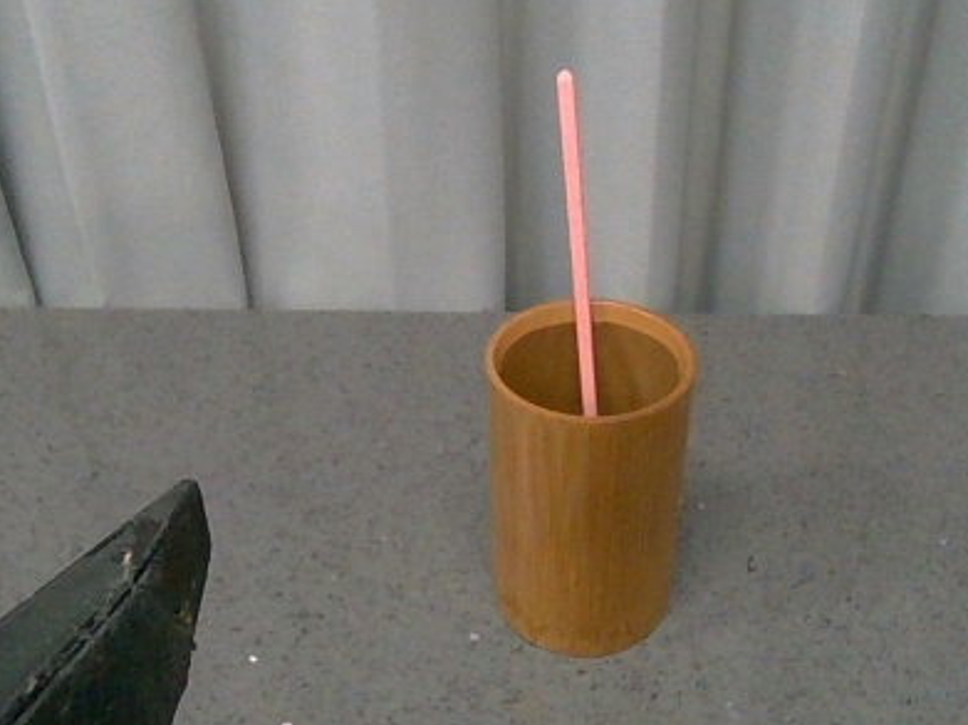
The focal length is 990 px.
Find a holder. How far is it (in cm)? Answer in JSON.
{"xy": [590, 478], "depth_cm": 36.3}
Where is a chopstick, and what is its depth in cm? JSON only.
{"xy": [575, 241], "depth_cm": 41.0}
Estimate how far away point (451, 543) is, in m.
0.474
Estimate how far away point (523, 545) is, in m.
0.394
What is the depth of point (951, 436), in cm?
54.3
